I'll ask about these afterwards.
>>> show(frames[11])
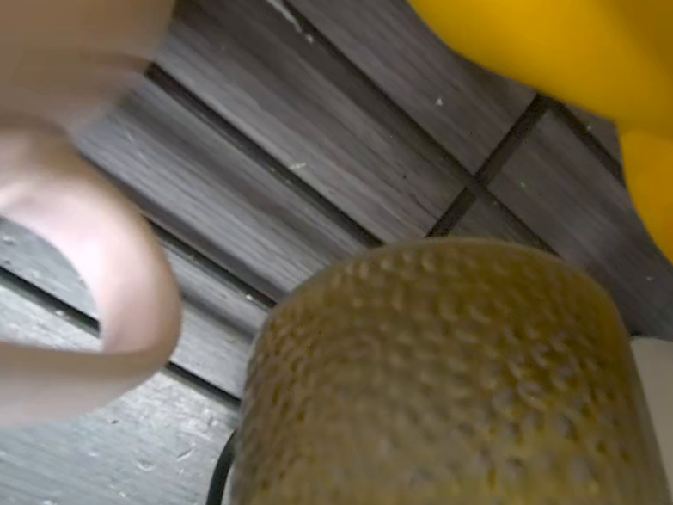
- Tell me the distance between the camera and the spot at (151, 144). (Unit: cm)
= 14.7
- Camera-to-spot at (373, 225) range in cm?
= 15.6
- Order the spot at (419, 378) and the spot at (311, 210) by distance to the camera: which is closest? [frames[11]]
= spot at (419, 378)
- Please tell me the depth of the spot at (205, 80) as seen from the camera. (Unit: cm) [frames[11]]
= 14.2
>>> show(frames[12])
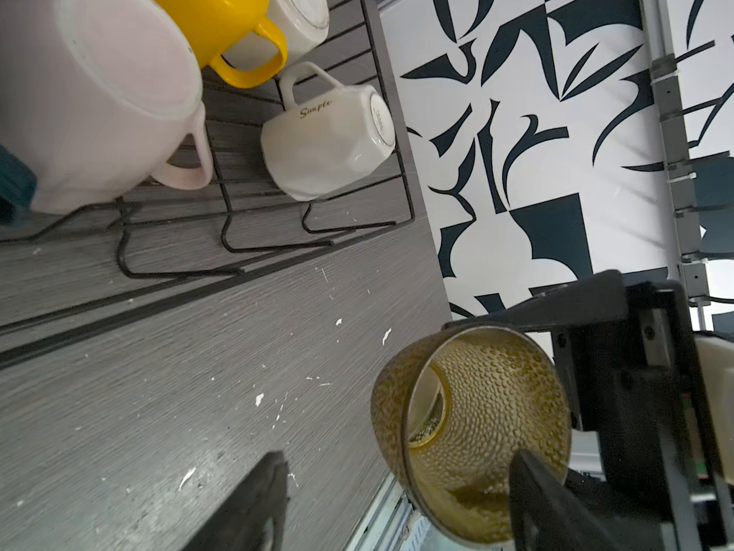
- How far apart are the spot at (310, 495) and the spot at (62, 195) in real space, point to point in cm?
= 31.3
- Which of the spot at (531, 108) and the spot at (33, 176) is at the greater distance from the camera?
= spot at (531, 108)
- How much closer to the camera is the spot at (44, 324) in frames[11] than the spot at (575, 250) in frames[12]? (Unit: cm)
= 49.9
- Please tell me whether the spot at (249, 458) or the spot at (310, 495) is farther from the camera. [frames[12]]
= spot at (310, 495)
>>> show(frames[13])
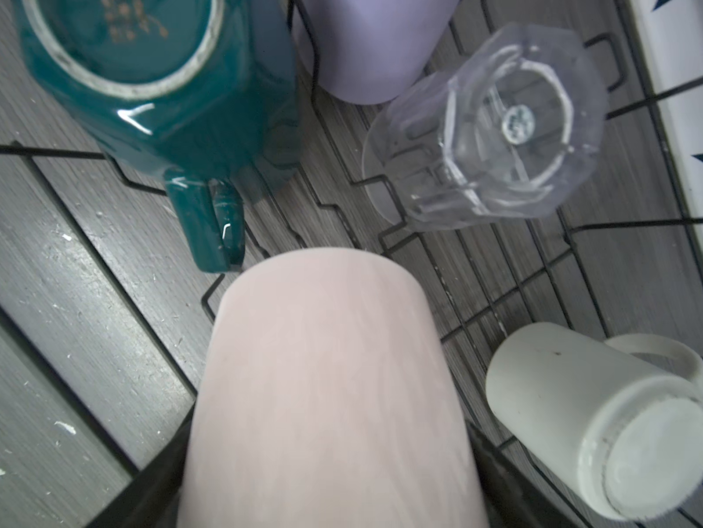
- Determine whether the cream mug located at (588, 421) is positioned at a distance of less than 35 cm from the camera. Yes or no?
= yes
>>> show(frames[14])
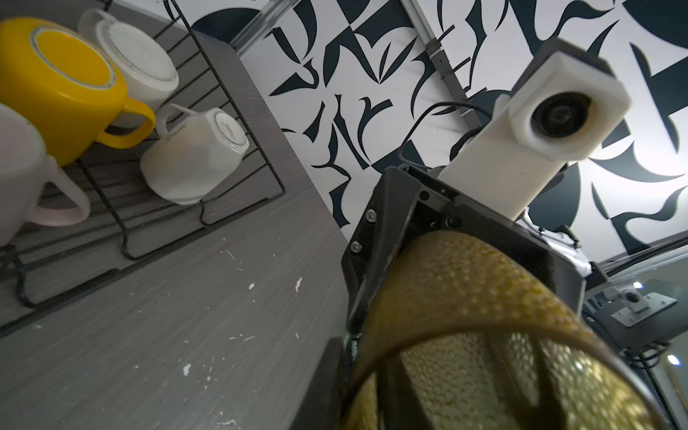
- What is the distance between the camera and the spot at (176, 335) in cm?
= 32.1
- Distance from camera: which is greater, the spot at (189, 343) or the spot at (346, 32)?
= spot at (346, 32)
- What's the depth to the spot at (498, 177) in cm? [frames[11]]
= 15.2
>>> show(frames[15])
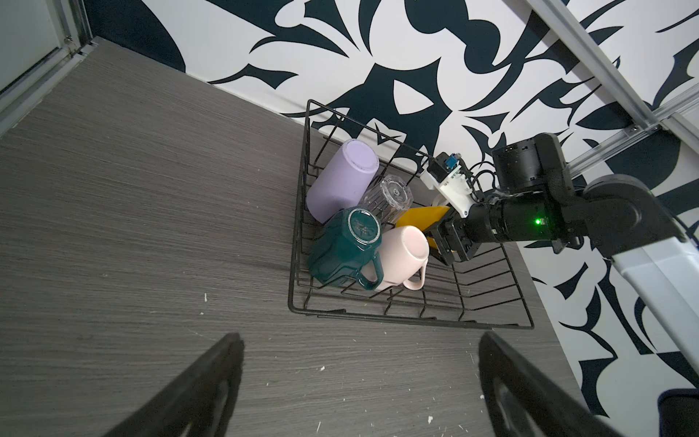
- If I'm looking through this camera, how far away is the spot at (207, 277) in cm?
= 31.8
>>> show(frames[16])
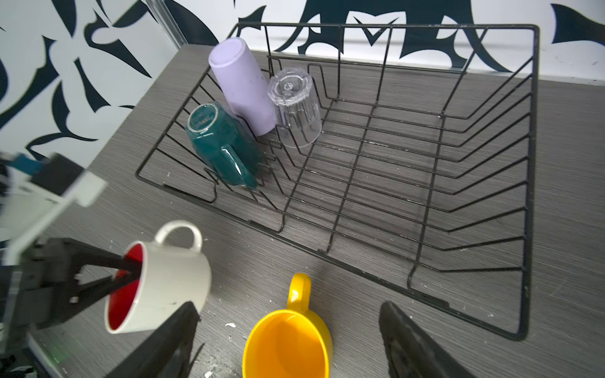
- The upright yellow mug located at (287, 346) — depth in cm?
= 27.0
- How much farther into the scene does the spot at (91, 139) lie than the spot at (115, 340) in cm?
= 24.0
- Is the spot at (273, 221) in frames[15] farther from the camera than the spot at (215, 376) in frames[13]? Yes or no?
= yes
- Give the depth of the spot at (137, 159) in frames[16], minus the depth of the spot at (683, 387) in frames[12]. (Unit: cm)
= 36.2
